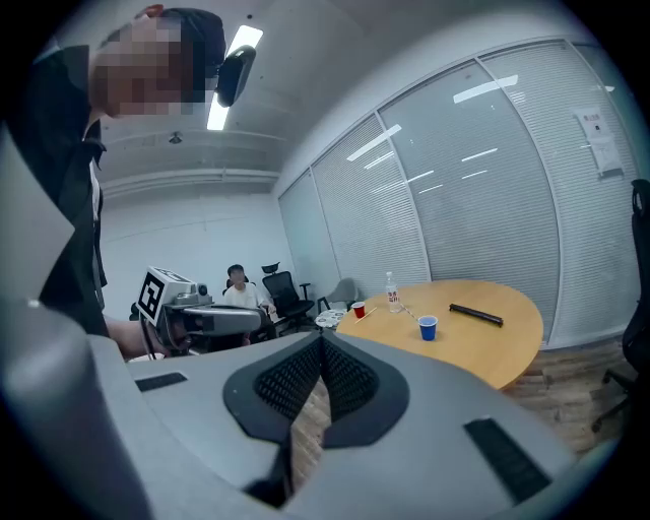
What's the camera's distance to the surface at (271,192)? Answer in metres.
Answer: 2.90
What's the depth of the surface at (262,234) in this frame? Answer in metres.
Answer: 2.70
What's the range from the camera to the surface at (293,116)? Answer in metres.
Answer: 2.03
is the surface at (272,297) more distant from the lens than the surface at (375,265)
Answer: Yes.
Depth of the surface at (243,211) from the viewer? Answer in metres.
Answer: 2.56
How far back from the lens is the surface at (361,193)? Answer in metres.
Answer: 1.52
